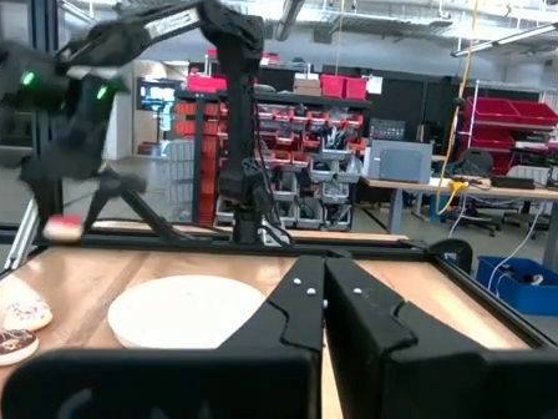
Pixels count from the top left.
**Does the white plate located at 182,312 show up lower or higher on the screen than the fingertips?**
lower

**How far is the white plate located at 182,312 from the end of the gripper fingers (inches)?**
17.7 inches

